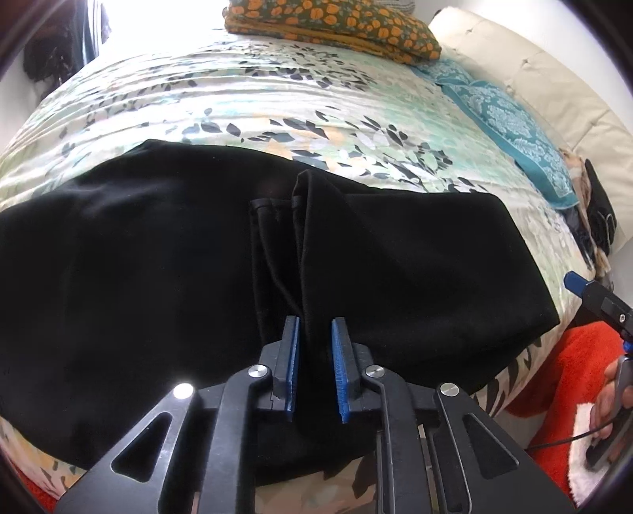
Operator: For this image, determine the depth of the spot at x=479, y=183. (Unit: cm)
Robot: 33.3 cm
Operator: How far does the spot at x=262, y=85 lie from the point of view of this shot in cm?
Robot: 33.0 cm
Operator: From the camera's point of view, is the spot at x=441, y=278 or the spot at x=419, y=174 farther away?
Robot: the spot at x=419, y=174
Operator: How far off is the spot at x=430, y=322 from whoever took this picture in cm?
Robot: 13.6 cm
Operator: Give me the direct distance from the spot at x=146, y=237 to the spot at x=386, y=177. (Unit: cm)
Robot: 23.7 cm
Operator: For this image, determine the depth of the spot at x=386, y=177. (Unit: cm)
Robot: 25.1 cm
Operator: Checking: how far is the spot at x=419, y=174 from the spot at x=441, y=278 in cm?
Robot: 18.5 cm
